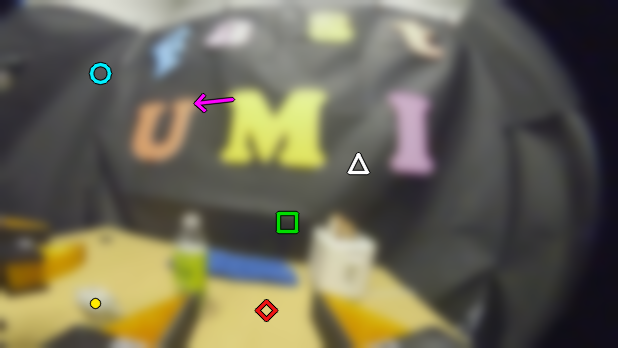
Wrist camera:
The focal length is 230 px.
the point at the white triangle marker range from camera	28.0 inches
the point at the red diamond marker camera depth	15.1 inches
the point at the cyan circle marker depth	30.1 inches
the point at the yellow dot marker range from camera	6.3 inches
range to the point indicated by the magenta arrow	32.7 inches
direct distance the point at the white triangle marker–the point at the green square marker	12.3 inches
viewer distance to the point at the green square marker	28.2 inches
